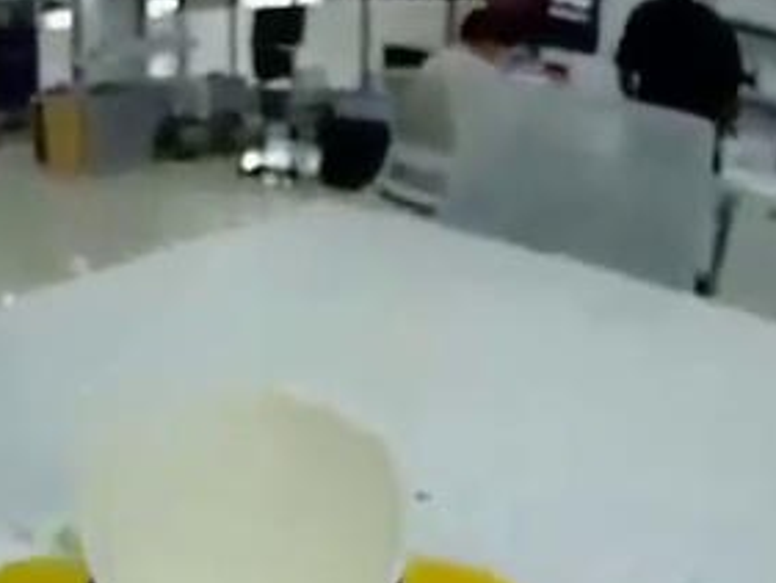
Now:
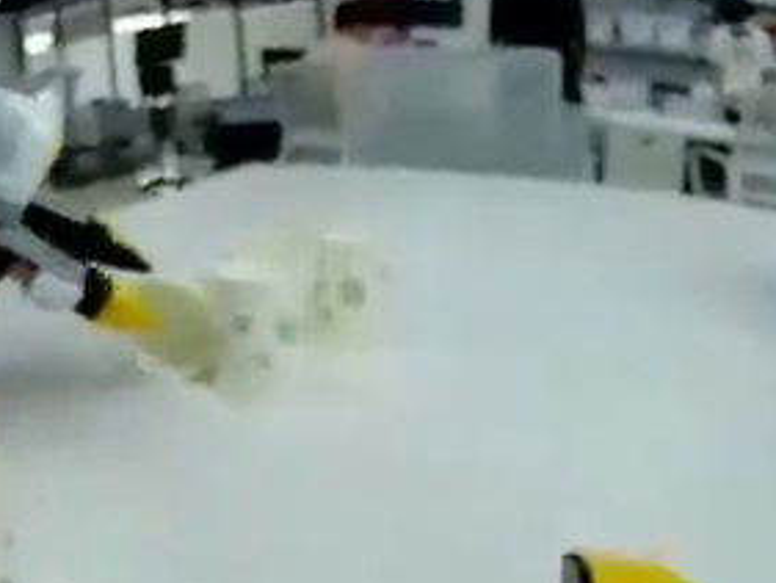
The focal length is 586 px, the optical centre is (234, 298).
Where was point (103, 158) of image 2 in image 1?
[211, 134]
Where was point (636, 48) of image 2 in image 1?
[773, 102]
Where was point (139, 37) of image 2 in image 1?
[258, 16]
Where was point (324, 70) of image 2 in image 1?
[438, 89]
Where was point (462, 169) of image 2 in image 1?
[573, 255]
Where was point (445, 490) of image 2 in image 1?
out of view
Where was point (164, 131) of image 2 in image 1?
[277, 114]
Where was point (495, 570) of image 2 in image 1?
out of view
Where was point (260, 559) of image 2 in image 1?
out of view
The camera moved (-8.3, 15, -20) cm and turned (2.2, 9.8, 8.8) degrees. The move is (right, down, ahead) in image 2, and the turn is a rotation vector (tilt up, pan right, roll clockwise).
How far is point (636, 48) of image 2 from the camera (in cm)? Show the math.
Same point in image 1: (773, 102)
Lens distortion: too large to triangulate
Depth by eye: about 358.4 cm
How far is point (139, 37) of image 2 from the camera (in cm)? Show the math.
Same point in image 1: (258, 16)
Lens distortion: too large to triangulate
Depth by eye: about 460.0 cm
